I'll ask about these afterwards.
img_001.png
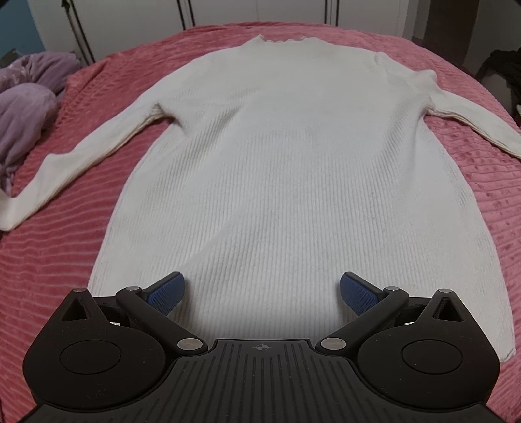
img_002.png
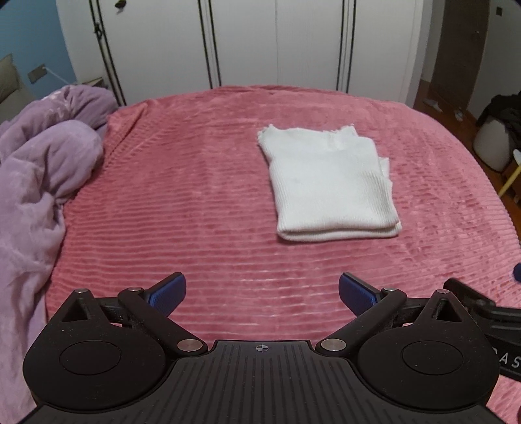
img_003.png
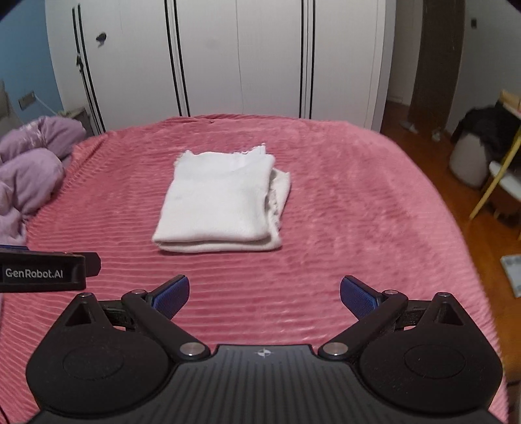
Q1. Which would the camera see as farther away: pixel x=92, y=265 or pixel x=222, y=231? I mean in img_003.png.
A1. Pixel x=222, y=231.

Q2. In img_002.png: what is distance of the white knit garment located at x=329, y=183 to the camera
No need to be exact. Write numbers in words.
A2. Fourteen inches.

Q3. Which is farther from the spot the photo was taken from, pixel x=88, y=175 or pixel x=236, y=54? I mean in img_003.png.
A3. Pixel x=236, y=54.

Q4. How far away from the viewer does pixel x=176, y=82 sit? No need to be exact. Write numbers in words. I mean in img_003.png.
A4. Fifty-one inches.

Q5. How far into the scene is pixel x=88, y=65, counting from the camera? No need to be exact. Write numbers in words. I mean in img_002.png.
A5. Forty-eight inches.

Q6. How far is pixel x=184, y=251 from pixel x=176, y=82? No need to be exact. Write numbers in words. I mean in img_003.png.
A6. Fifty-five inches.

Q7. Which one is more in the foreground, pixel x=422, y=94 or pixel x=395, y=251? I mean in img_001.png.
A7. Pixel x=395, y=251.

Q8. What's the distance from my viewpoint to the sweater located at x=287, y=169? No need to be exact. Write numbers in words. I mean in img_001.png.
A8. Nine inches.

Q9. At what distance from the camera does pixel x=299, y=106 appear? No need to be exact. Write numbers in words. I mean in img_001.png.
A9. Eleven inches.

